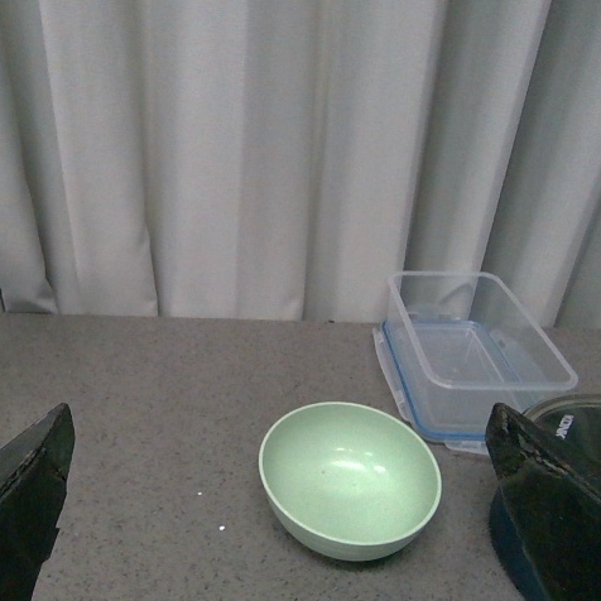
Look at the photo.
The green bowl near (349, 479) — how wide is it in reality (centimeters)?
13.4

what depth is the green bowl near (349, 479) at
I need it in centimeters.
42.9

